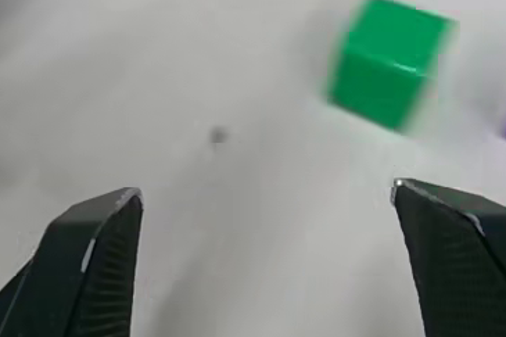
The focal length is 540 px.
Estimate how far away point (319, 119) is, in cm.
18.0
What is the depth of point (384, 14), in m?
0.167
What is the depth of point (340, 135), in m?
0.177
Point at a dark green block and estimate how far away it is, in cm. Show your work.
Position in the image: (388, 61)
Edges: (361, 116), (409, 7)
Span in pixels = sqrt((409 - 361)^2 + (116 - 7)^2) = 119 px
Actual span ≈ 3.7 cm
Depth = focal length * actual span / span in pixels = 540 * 3.7 / 119 = 16.8 cm
